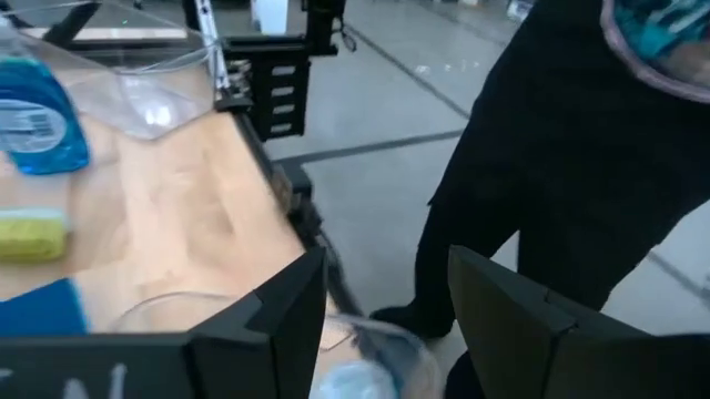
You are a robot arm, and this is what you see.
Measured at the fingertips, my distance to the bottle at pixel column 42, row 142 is 43.6 cm.
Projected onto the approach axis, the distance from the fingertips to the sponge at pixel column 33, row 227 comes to 18.1 cm.
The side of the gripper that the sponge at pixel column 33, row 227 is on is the left.
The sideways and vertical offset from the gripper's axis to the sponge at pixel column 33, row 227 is 28.8 cm to the left and 6.8 cm down.
